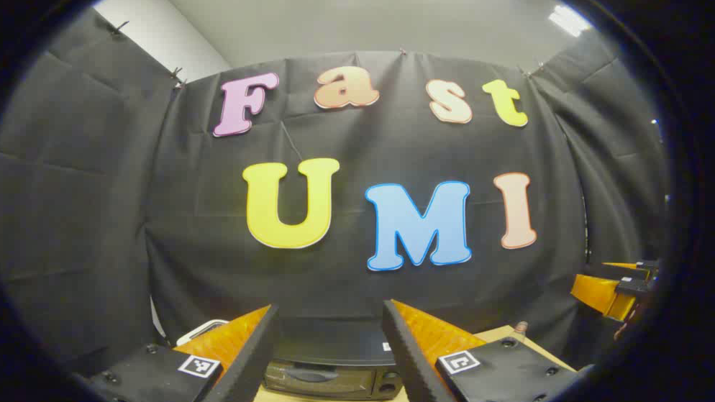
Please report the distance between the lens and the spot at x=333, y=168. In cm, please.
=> Somewhere near 75.3 centimetres.
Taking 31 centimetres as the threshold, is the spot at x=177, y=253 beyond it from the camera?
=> yes
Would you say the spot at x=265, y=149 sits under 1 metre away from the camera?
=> yes
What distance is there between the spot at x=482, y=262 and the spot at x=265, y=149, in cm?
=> Around 89.8 centimetres, point to point.
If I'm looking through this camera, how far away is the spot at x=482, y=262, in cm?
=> That's 68.8 centimetres.
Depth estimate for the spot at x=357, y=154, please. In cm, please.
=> Depth: 77.2 centimetres.
